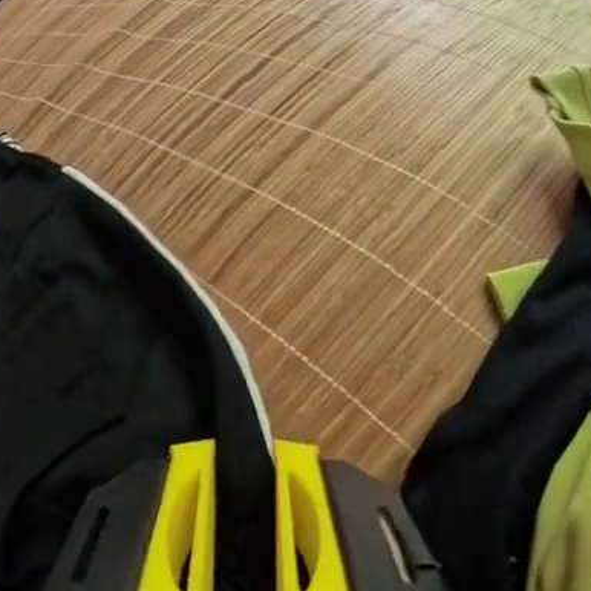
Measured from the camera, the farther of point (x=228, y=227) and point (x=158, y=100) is point (x=158, y=100).
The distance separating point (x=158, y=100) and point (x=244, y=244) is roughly 7.3 inches.
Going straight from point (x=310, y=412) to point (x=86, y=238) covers 7.5 inches.
